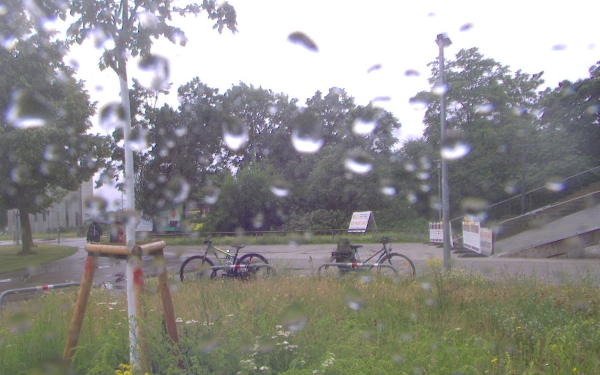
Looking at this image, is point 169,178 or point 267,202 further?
point 169,178

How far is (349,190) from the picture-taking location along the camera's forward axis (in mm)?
41220

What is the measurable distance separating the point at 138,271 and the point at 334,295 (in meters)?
4.07

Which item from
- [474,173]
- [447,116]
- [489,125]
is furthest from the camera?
[489,125]

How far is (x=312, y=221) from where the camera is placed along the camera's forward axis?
4033cm

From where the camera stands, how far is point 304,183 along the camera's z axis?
46749mm

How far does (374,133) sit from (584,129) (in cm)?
1681

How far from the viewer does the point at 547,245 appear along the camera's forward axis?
1498cm

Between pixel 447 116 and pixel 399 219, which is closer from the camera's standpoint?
pixel 447 116

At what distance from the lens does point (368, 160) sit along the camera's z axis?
154 feet

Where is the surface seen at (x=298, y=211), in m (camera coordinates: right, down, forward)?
(-0.23, 2.09, 43.91)

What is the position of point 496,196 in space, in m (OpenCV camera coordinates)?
(16.23, 0.84, 41.92)

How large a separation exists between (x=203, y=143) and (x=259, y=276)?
42414mm

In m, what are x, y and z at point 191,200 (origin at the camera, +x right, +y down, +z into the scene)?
(-11.78, 1.37, 51.67)

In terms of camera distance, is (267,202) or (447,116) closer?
(447,116)

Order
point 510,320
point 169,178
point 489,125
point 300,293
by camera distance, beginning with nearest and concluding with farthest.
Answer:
point 510,320 → point 300,293 → point 489,125 → point 169,178

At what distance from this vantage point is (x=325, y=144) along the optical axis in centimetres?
5327

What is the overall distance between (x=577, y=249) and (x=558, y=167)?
25151 millimetres

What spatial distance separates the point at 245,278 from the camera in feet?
30.2

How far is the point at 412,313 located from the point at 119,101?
4.31 metres

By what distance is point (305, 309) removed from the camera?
642 cm

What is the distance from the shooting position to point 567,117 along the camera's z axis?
126 ft

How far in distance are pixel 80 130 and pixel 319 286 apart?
22.4 m
